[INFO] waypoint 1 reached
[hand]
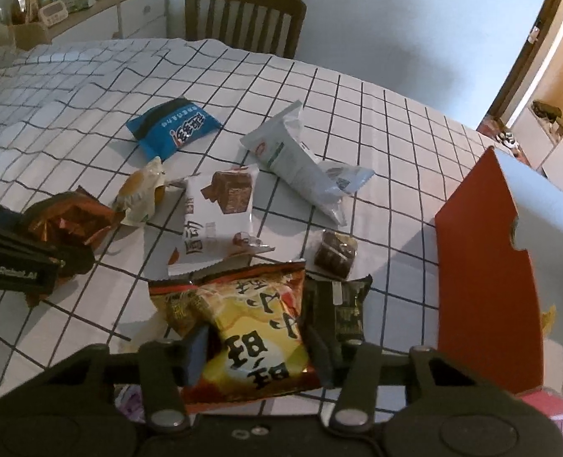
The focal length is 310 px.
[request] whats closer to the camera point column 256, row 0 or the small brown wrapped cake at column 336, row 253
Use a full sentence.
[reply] Of the two, point column 256, row 0 and the small brown wrapped cake at column 336, row 253, the one nearest the camera is the small brown wrapped cake at column 336, row 253.
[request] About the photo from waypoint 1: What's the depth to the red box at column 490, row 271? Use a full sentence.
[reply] Seen from the camera, the red box at column 490, row 271 lies at a depth of 19.6 centimetres.
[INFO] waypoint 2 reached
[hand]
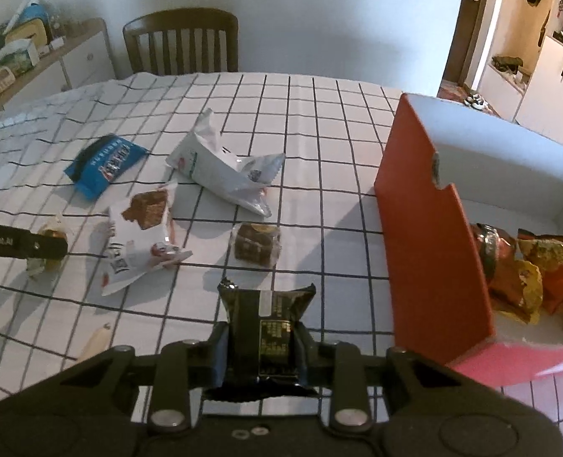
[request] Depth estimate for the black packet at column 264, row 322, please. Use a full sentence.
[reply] Measured from the camera, the black packet at column 264, row 322 is 12.0 centimetres away.
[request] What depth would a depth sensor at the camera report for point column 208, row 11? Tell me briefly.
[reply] Point column 208, row 11 is at a depth of 83.5 centimetres.
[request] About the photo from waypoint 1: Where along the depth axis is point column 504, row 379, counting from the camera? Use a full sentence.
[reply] From the lens, point column 504, row 379 is about 13.8 centimetres away.
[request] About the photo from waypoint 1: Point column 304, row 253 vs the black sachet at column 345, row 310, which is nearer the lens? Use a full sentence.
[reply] Between point column 304, row 253 and the black sachet at column 345, row 310, the one that comes first in depth is the black sachet at column 345, row 310.
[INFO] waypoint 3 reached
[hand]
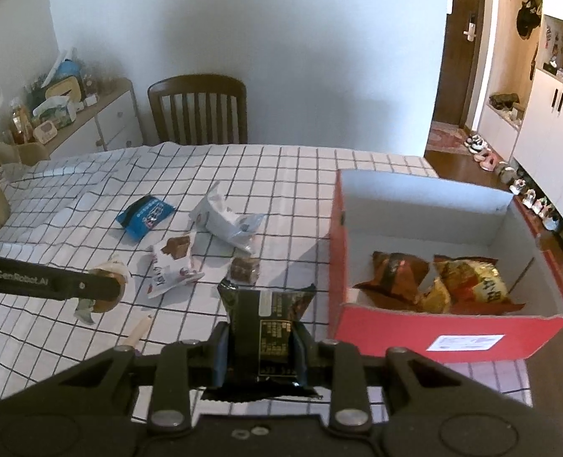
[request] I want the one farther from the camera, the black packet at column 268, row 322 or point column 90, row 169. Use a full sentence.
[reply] As for the black packet at column 268, row 322 and point column 90, row 169, the farther away is point column 90, row 169.
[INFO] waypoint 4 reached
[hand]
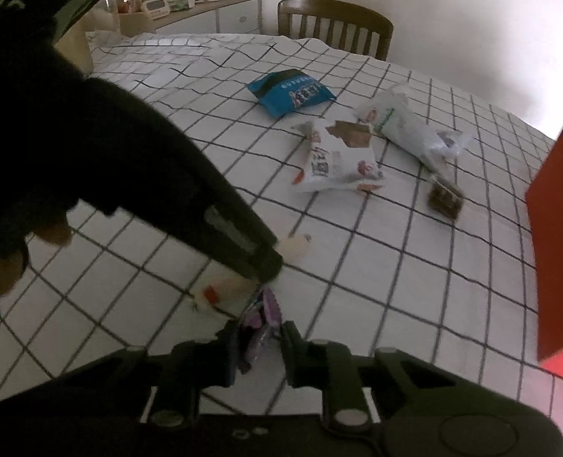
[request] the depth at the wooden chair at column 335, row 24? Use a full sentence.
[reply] Seen from the camera, the wooden chair at column 335, row 24 lies at a depth of 98.7 centimetres.
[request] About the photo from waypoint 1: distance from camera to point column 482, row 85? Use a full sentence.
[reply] From the lens, point column 482, row 85 is about 94.1 centimetres away.
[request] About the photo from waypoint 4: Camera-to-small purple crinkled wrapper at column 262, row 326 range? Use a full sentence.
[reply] Relative to the camera, the small purple crinkled wrapper at column 262, row 326 sits at a depth of 12.5 centimetres.
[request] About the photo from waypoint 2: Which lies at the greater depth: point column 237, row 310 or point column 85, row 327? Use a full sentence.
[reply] Measured from the camera, the farther of point column 237, row 310 and point column 85, row 327 is point column 85, row 327.
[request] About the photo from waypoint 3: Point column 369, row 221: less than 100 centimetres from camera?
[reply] yes
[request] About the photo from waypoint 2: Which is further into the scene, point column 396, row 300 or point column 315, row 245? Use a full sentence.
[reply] Of point column 396, row 300 and point column 315, row 245, the one farther from the camera is point column 315, row 245.
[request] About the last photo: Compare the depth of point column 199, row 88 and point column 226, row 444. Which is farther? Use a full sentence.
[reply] Of point column 199, row 88 and point column 226, row 444, the one sitting further away is point column 199, row 88.
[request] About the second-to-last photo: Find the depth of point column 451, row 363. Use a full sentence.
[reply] The distance from the camera to point column 451, row 363 is 30.4 centimetres.
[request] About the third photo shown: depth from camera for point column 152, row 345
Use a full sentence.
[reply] The camera is separated from point column 152, row 345 by 33.0 centimetres.
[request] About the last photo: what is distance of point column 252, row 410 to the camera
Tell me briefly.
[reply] The depth at point column 252, row 410 is 14.4 centimetres.
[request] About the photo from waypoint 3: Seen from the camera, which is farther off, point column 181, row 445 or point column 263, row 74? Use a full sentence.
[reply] Between point column 181, row 445 and point column 263, row 74, the more distant from the lens is point column 263, row 74.
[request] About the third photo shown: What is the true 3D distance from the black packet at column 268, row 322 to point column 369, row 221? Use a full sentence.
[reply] A straight line from the black packet at column 268, row 322 to point column 369, row 221 would be 35.8 centimetres long.
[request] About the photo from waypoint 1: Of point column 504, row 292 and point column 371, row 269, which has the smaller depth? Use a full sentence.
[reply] Of the two, point column 504, row 292 and point column 371, row 269, the one nearest the camera is point column 504, row 292.
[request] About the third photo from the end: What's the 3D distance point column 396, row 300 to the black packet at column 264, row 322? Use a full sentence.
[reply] In the real scene, point column 396, row 300 and the black packet at column 264, row 322 are separated by 14.3 centimetres, point to point.
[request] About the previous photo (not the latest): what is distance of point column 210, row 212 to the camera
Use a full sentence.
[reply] Relative to the camera, point column 210, row 212 sits at a depth of 45.4 centimetres.
